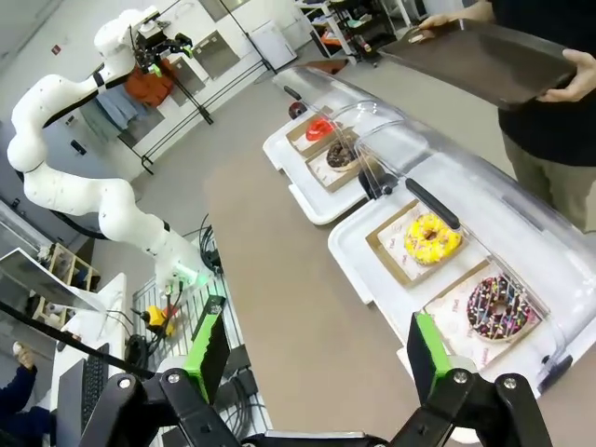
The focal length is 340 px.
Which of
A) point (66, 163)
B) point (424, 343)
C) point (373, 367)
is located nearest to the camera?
point (424, 343)

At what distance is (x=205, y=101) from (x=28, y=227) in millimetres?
2899

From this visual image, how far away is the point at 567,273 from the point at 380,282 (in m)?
0.330

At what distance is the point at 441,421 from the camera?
0.234ft

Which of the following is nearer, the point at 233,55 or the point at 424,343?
the point at 424,343

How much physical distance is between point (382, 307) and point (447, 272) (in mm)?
119

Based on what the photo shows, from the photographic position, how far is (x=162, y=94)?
370.1 cm

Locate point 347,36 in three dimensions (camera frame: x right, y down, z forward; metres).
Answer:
(0.482, -1.902, 2.910)

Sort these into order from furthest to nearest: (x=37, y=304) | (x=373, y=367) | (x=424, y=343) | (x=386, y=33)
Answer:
(x=386, y=33) > (x=37, y=304) > (x=373, y=367) > (x=424, y=343)

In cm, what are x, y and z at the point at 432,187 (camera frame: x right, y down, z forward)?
(16.5, -5.3, 39.3)

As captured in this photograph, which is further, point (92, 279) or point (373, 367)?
point (92, 279)

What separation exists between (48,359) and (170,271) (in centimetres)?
268.4

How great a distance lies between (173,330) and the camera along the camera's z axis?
0.989 m

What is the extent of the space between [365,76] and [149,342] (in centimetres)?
273.5

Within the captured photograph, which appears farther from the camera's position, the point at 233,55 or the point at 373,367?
the point at 233,55

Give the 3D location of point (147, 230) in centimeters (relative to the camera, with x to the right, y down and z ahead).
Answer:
(-43.5, -0.1, 90.8)

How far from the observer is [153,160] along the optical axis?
4.227 metres

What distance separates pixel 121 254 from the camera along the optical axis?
10.423 ft

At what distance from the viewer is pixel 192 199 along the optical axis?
2.942 meters

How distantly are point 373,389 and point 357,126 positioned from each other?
438 mm

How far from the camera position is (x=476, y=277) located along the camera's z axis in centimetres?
44.6

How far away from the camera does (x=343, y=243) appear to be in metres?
0.634

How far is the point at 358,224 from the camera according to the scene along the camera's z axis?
2.097 ft
